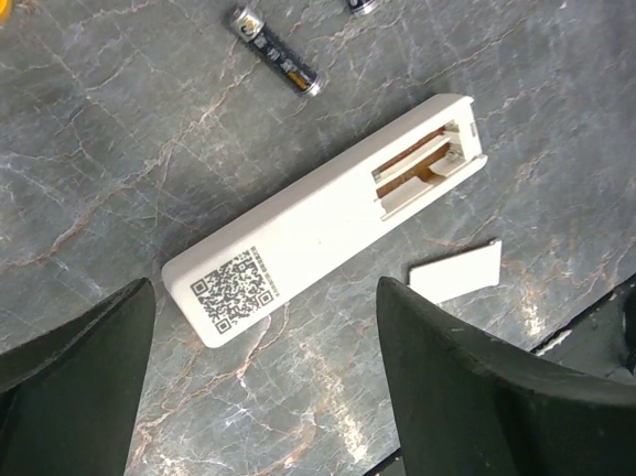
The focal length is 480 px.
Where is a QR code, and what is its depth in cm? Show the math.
Location: (234, 290)
Endpoints: (205, 310), (267, 270)
Size in pixels = √((267 − 205)² + (310 − 270)²) = 74 px
Actual size ≈ 2.8 cm
Distance = focal length × actual size / size in pixels = 480 × 2.8 / 74 = 18.2 cm
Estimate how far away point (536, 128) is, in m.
0.25
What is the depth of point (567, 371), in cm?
8.0
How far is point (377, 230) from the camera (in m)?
0.20
